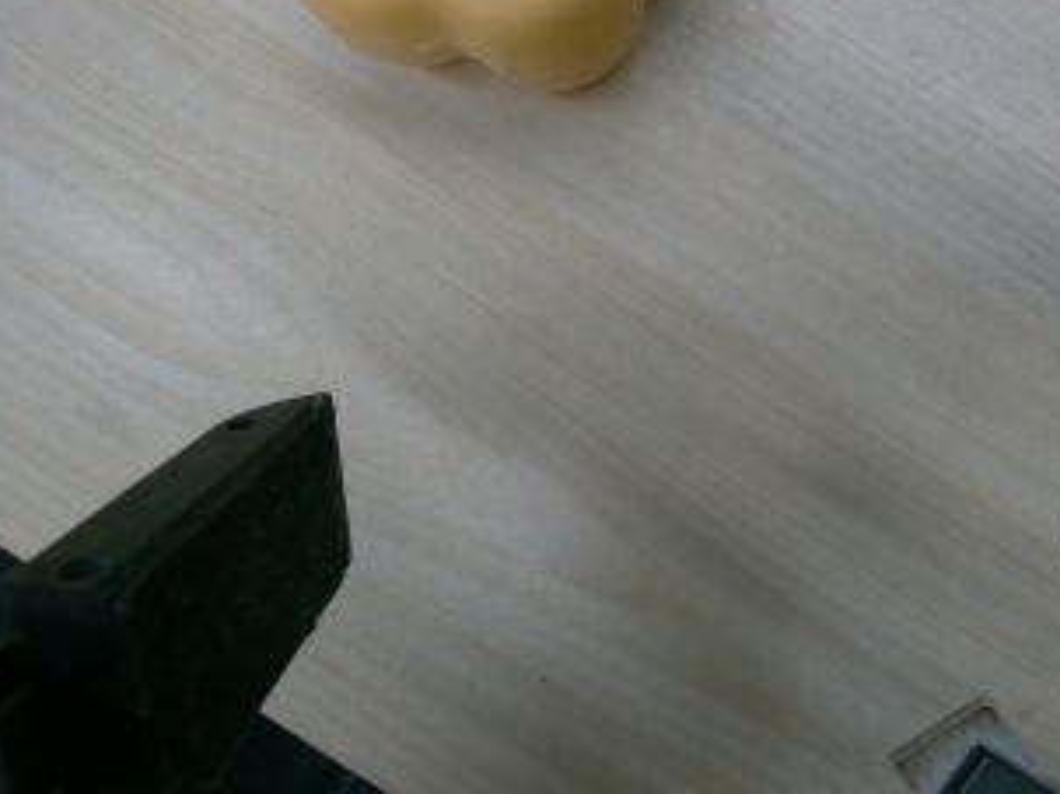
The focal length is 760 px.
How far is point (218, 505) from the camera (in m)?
0.067
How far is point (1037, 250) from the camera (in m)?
0.127
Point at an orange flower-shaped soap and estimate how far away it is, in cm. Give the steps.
Position in the image: (536, 15)
Edge pixels: (327, 22), (641, 22)
Apparent size = 641 - 327 = 314 px
True size: about 4.4 cm
Depth = focal length * true size / apparent size = 760 * 4.4 / 314 = 10.6 cm
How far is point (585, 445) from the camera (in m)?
0.135
